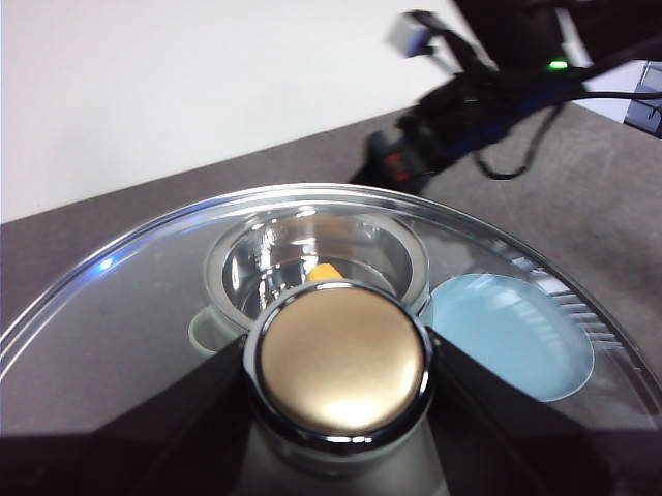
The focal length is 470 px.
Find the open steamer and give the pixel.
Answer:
[316, 271]

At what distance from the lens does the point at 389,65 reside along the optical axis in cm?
98.9

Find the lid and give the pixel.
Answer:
[156, 311]

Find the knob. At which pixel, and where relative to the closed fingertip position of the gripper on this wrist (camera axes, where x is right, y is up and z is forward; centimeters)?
(341, 362), offset (0.1, 0.3, -3.6)

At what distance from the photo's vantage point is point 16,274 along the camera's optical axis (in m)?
0.684

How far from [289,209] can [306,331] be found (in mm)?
103

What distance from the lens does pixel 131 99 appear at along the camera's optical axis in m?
0.769

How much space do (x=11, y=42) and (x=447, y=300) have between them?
2.233 ft

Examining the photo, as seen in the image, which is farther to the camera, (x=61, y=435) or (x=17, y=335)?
(x=17, y=335)

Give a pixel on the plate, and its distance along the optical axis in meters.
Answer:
[512,335], 0.545 meters

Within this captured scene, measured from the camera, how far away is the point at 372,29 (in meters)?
0.919

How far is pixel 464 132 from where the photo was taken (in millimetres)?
386

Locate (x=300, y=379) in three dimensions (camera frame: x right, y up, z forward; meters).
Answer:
(-0.008, -0.026, 0.094)

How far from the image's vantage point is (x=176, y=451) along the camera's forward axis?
0.078 meters

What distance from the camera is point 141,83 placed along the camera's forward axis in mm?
760

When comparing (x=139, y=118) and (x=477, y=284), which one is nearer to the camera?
(x=477, y=284)

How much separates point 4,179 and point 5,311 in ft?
0.768

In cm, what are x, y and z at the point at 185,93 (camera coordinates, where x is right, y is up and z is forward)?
(-26.2, 26.7, 80.8)

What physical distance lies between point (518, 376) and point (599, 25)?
0.358m

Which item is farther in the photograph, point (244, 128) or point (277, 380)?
point (244, 128)

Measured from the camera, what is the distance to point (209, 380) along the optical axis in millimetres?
98
